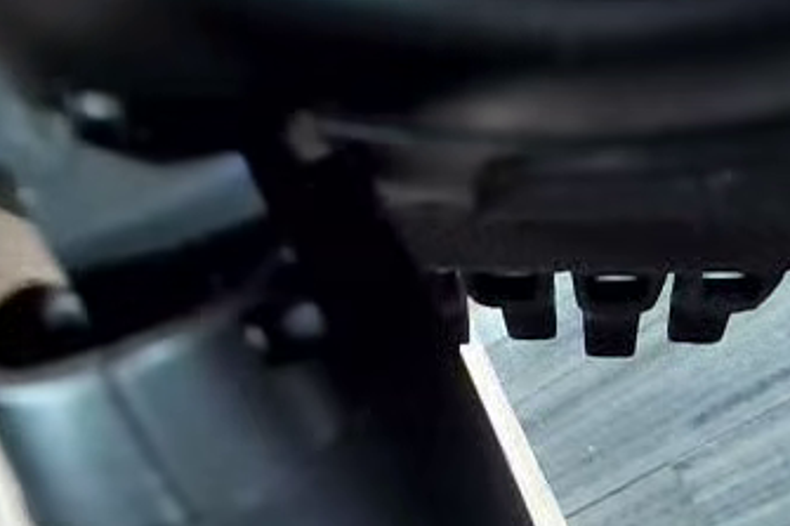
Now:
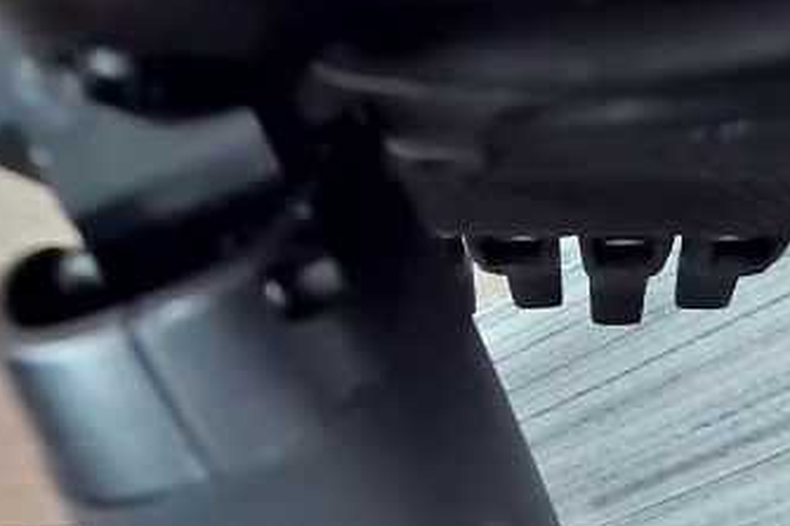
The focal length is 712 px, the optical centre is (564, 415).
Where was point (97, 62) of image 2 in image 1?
moved
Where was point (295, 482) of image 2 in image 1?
moved
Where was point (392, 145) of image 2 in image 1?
on the gripper
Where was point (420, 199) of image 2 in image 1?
on the gripper
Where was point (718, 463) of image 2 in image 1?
out of view
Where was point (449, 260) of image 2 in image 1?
on the gripper
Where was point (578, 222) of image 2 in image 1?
on the gripper
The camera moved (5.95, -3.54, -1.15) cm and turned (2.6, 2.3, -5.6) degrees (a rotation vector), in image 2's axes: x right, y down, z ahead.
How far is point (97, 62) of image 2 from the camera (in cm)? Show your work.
Match in image 1: it moved, so can't triangulate
Depth ≈ 4.5 cm
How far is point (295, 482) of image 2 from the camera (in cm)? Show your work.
Match in image 1: it moved, so can't triangulate
Depth ≈ 5.0 cm
